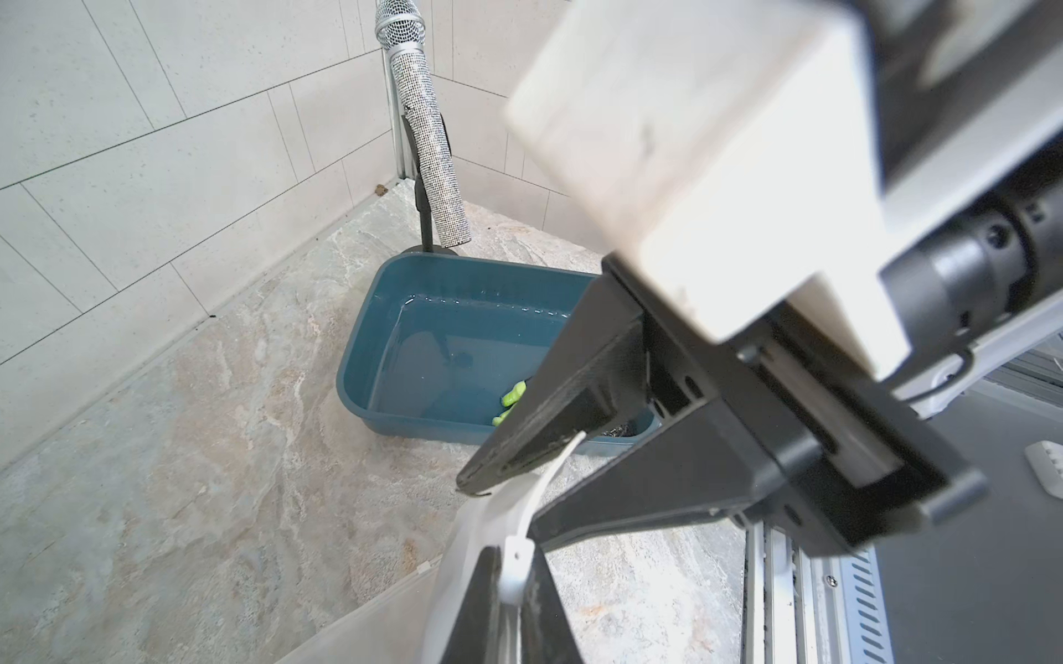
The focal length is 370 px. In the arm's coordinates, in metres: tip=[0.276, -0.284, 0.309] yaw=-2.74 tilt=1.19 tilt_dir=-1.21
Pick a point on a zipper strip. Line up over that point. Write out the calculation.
Zipper strip: pixel (555, 464)
Going straight down, the gripper lands at: (483, 655)
Offset right in the image ≈ 0.011 m
Offset up in the image ≈ 0.024 m
Image right, in the arm's axes = (cos(yaw), sin(yaw)) = (cos(-2.74), sin(-2.74)) = (-0.920, -0.391)
Image up, in the arm's axes = (-sin(yaw), cos(yaw)) = (0.391, -0.920)
Move = offset right * image right + offset up * image up = 0.011 * (-0.920, -0.391) + 0.024 * (0.391, -0.920) = (-0.001, -0.026) m
New position = tip + move = (0.276, -0.284) + (-0.001, -0.026) = (0.275, -0.310) m
Length of the move = sqrt((-0.001)^2 + (-0.026)^2) = 0.026 m
Lined up already (within 0.02 m)? 0.026 >= 0.02, so no
